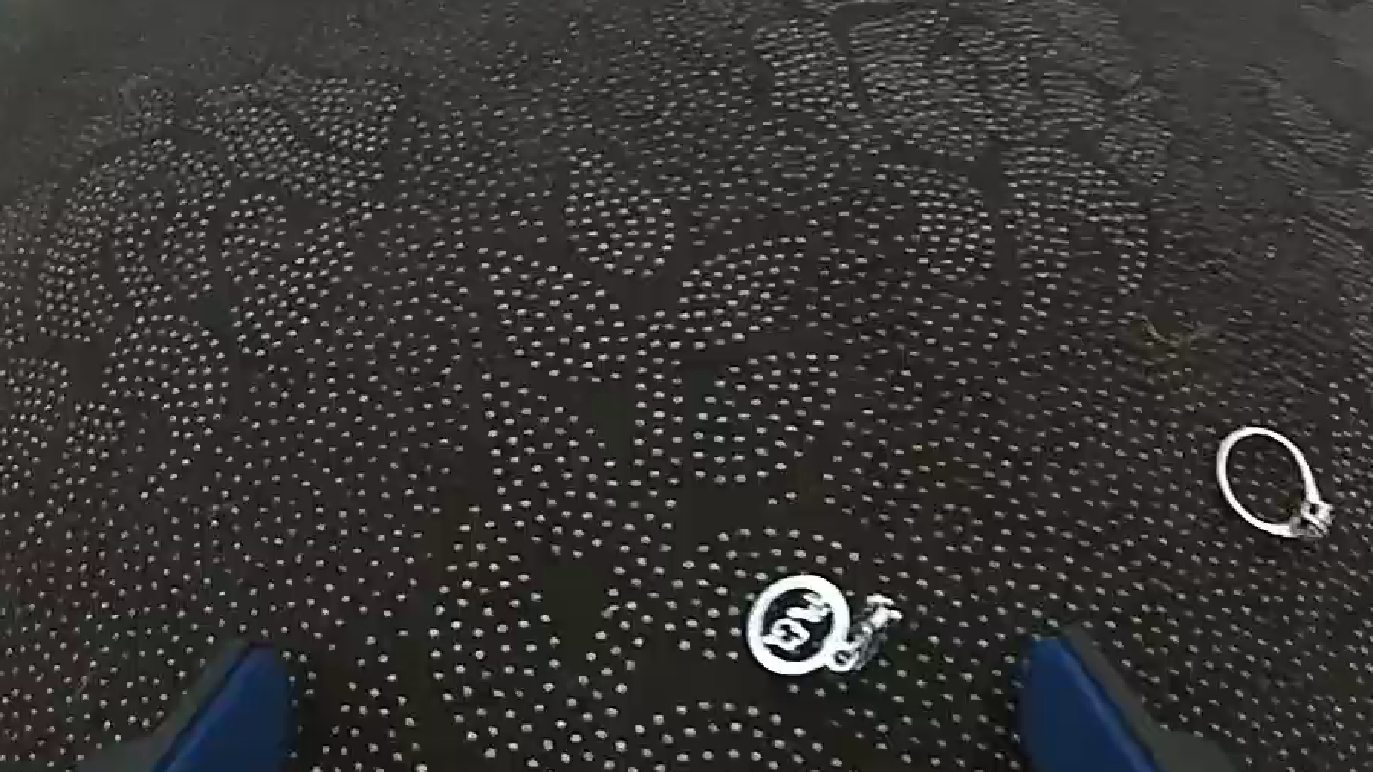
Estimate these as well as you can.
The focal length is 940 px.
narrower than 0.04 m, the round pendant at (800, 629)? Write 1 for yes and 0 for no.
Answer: 1
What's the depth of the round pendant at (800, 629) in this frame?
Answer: Relative to the camera, the round pendant at (800, 629) sits at a depth of 11.6 cm.
